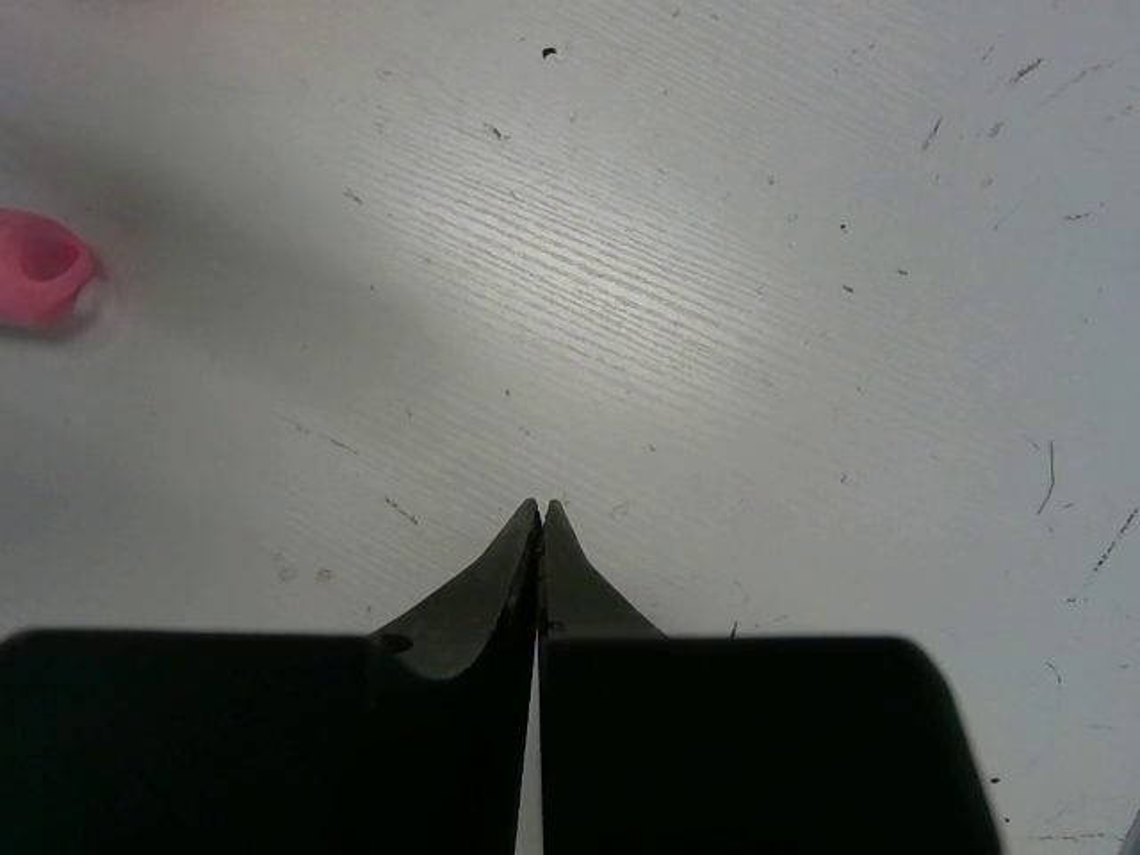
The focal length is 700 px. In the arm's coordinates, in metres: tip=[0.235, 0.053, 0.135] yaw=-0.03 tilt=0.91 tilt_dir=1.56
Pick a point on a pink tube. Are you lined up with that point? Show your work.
Pink tube: pixel (45, 262)
Spot straight below the gripper: (563, 488)
Error right in the image ≈ -0.192 m
Error up in the image ≈ 0.083 m
Image right, in the arm's axes = (cos(yaw), sin(yaw)) = (cos(-0.03), sin(-0.03)) = (1.000, -0.030)
Image up, in the arm's axes = (-sin(yaw), cos(yaw)) = (0.030, 1.000)
Move = error right * image right + error up * image up = -0.192 * (1.000, -0.030) + 0.083 * (0.030, 1.000) = (-0.190, 0.089) m
New position = tip + move = (0.235, 0.053) + (-0.190, 0.089) = (0.045, 0.142) m
Length of the move = sqrt((-0.190)^2 + 0.089^2) = 0.210 m
Lined up (within 0.02 m)? 0.210 >= 0.02, so no
